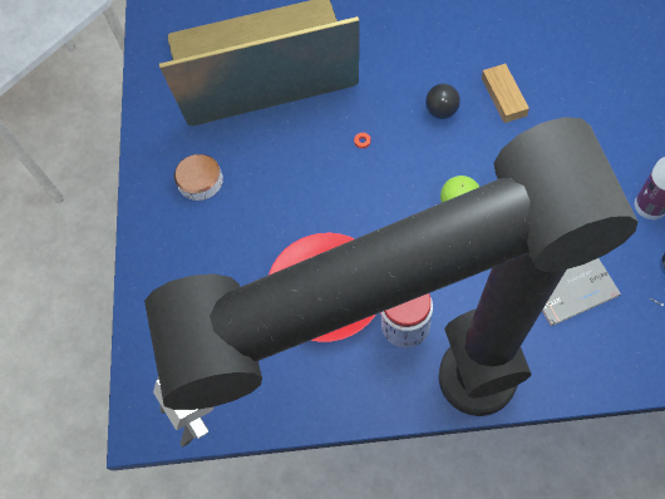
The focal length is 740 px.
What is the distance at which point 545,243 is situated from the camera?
645 mm

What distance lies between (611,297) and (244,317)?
2.570 ft

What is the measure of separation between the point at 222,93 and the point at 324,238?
0.334m

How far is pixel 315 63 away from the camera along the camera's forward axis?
139.0cm

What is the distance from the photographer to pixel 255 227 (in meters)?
1.385

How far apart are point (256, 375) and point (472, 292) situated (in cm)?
64.2

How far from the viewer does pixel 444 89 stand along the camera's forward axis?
140.8 cm

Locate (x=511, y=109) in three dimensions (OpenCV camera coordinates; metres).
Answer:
(0.345, -0.270, 1.427)

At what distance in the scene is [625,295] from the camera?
1272mm

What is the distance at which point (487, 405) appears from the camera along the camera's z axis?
46.13 inches

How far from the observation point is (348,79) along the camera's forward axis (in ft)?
4.844

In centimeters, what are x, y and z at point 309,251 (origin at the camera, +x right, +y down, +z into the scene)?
(-4.1, 0.4, 134.2)

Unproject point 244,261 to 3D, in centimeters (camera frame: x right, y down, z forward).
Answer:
(-15.8, 2.2, 135.6)

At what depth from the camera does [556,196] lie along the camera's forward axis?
2.110ft

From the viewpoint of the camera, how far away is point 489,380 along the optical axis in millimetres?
1035

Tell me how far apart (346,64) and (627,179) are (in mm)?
573
